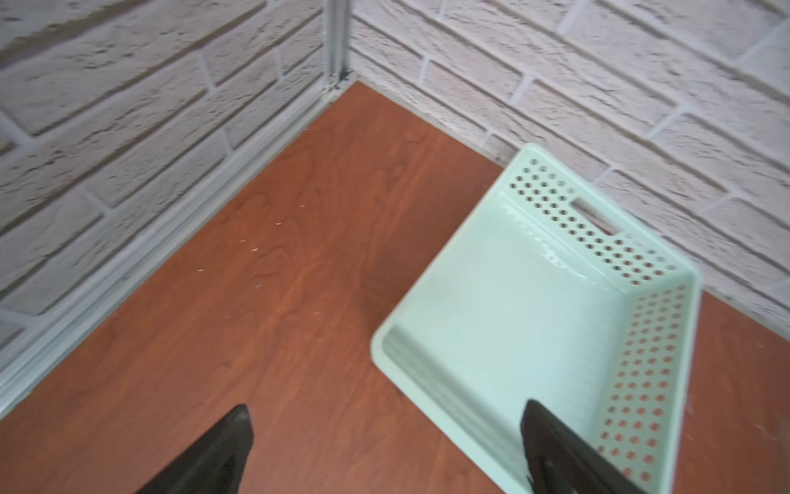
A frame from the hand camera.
**Question:** Identify whether the mint-green basket at x=549, y=309 is left or right of the gripper in the image. Reply in plain English.
**Answer:** In this image, the mint-green basket at x=549, y=309 sits on the gripper's right.

**Question:** Measured only along the gripper's pointing direction, how far away from the fingertips is the mint-green basket at x=549, y=309? Reply in plain English.
**Answer:** Along where the gripper points, the separation between its tips and the mint-green basket at x=549, y=309 is 229 mm.

